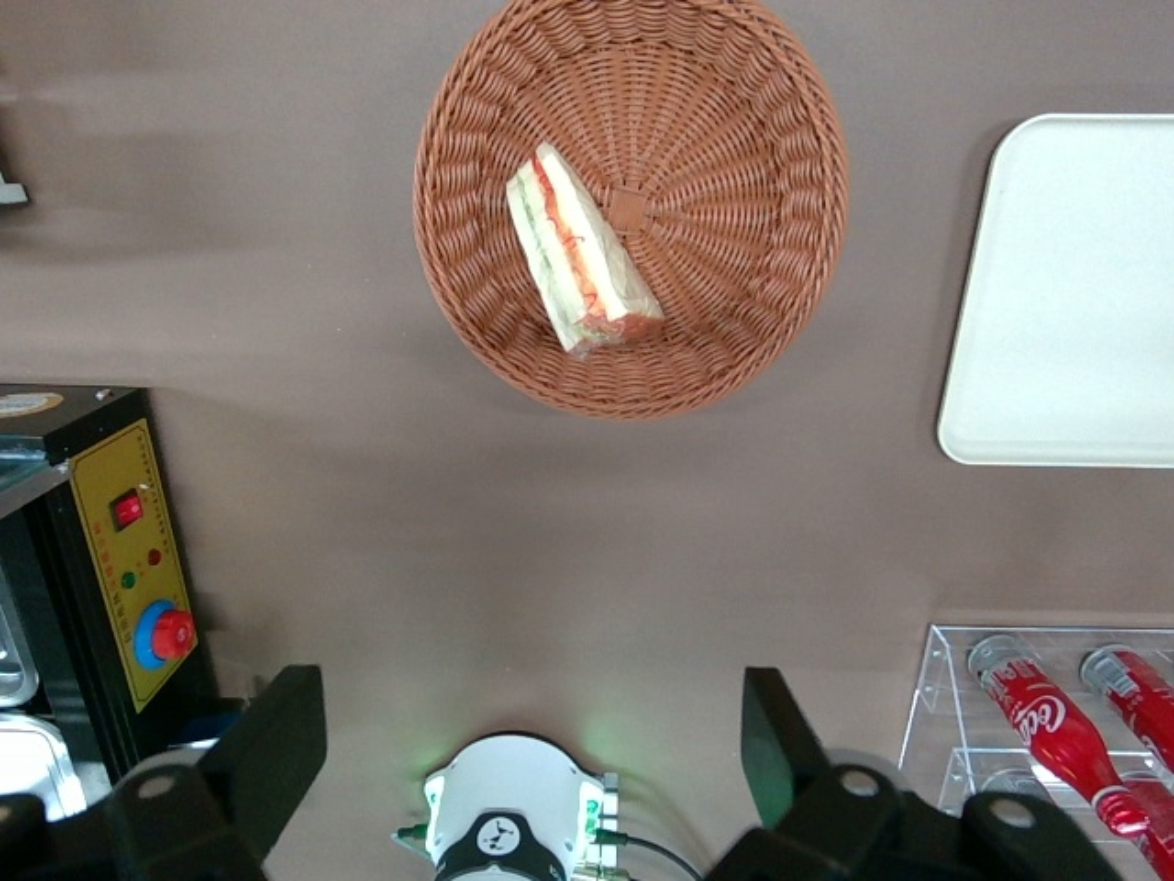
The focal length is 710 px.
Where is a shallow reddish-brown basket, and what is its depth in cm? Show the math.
Pixel: (690, 111)
Opposite edges: (415, 209), (844, 209)
Span in pixels = 844 - 415 = 429 px
Physical span ≈ 28.9 cm
Distance = focal length · physical span / span in pixels = 710 · 28.9 / 429 = 47.8 cm
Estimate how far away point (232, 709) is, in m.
0.708
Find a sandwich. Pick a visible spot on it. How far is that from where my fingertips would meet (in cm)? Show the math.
Where the fingertips would meet: pixel (539, 678), depth ≈ 16.3 cm
Sandwich: pixel (597, 298), depth ≈ 44.0 cm
Forward = object depth - fingertip depth = 44.0 - 16.3 = 27.7 cm
Right of the fingertips ≈ 1.5 cm
Down from the fingertips ≈ -14.6 cm
Straight-line distance = √(forward² + right² + down²) = √(27.7² + 1.5² + (-14.6)²) = 31.3 cm
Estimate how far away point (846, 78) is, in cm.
49.4
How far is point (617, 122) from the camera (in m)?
0.494
